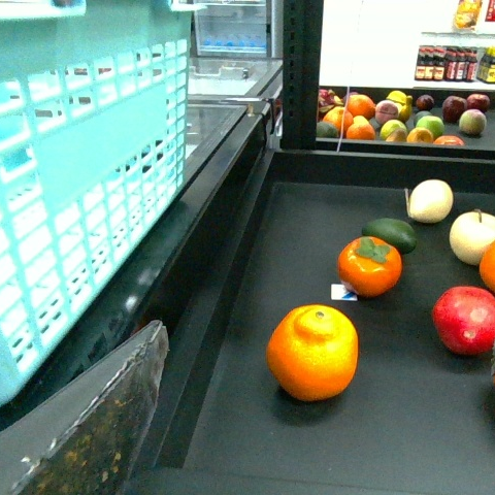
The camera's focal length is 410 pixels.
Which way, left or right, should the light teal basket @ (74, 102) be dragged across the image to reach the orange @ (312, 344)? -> Right
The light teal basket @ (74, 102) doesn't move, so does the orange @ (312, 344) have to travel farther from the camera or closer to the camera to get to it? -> Closer
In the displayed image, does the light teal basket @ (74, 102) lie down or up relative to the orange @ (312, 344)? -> Up
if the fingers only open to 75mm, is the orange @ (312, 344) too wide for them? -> Yes
